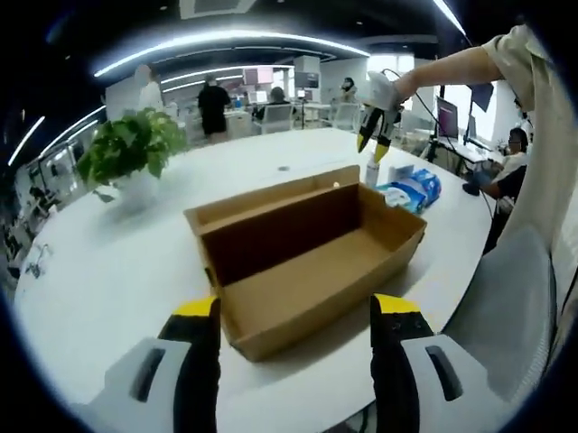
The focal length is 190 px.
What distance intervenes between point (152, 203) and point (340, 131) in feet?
3.848

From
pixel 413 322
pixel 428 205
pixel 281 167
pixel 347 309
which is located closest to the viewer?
pixel 413 322

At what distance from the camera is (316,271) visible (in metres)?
0.287

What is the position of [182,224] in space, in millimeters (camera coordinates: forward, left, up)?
(389, 264, -21)

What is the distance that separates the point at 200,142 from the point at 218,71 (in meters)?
3.638

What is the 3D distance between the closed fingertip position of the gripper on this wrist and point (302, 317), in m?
0.049

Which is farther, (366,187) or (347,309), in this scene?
(366,187)

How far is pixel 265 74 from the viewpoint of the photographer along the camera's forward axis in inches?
107.45

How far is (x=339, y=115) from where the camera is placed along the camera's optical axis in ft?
8.624

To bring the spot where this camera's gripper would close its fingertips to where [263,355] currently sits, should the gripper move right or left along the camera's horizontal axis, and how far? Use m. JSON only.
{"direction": "left", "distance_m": 0.034}

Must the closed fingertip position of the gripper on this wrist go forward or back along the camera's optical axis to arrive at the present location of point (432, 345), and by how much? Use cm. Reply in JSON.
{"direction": "back", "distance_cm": 7.4}

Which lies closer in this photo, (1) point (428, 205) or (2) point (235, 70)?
(1) point (428, 205)

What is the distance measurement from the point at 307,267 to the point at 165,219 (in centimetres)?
37.3

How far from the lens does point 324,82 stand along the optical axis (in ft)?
18.426

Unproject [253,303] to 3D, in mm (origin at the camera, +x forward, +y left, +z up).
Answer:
(239, 59, -122)

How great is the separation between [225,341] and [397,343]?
0.704 ft

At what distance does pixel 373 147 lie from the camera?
88.5cm

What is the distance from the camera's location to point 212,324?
0.084 metres

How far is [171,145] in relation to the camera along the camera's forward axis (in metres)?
0.466

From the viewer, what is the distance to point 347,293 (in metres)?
0.176

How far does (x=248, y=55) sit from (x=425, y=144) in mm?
5448

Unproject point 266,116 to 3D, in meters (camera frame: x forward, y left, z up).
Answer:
(2.399, 0.411, 1.373)

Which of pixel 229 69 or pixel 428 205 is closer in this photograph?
pixel 428 205

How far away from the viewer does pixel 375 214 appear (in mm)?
328

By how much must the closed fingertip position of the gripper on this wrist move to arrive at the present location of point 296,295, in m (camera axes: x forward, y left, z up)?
(0.127, -0.003, -0.062)

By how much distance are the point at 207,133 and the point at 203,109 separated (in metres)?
0.389

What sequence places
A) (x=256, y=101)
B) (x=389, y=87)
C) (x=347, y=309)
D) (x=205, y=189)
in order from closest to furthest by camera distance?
1. (x=347, y=309)
2. (x=389, y=87)
3. (x=205, y=189)
4. (x=256, y=101)
